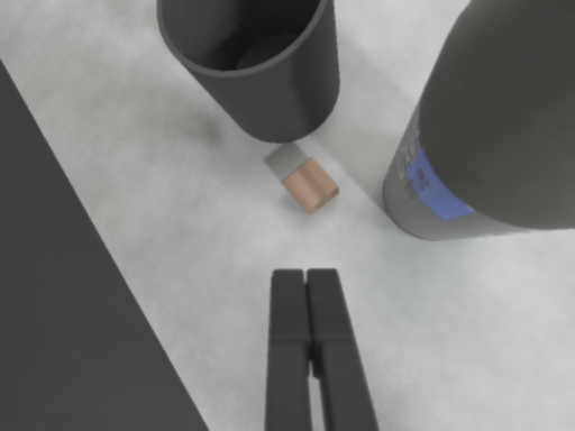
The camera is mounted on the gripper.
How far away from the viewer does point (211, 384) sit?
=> 220 millimetres
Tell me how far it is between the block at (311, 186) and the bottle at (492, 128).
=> 135 millimetres
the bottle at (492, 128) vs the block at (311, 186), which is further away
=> the block
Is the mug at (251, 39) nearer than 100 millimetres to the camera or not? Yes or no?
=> no
